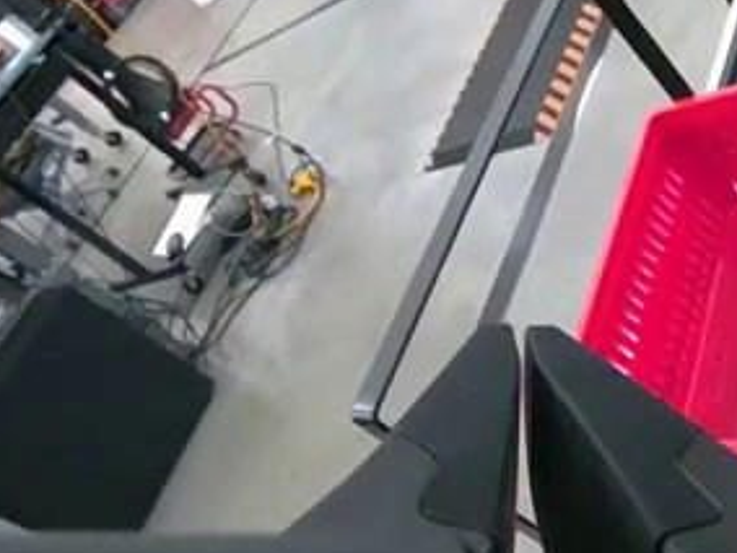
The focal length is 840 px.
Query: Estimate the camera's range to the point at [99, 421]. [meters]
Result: About 2.518 meters.
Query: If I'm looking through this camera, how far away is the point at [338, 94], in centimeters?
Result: I'd say 346.4 centimeters.
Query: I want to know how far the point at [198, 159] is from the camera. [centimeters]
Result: Estimated at 373.0 centimeters.
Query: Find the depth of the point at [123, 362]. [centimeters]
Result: About 256.9 centimeters.
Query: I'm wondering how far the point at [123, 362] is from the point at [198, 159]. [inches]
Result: I'd say 54.7 inches.
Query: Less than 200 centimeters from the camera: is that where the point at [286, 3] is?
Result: No
